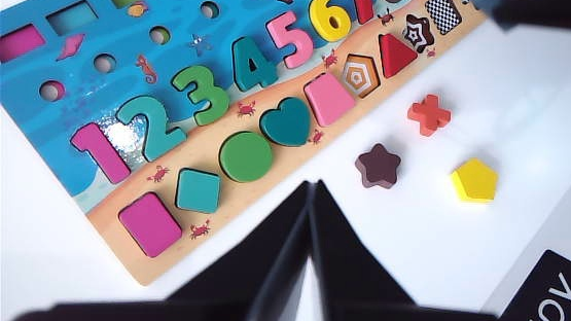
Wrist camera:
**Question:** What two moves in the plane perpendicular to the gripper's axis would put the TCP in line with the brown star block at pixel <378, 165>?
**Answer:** Right by 2.9 centimetres, then down by 10.9 centimetres.

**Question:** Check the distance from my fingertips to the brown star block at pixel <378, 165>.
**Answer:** Roughly 21.5 centimetres.

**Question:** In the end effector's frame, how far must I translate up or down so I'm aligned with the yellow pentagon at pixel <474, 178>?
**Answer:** Down by 12.9 centimetres.

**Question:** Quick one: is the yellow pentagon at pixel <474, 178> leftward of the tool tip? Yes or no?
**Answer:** No.

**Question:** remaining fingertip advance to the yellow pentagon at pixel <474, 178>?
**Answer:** Roughly 19.9 centimetres.

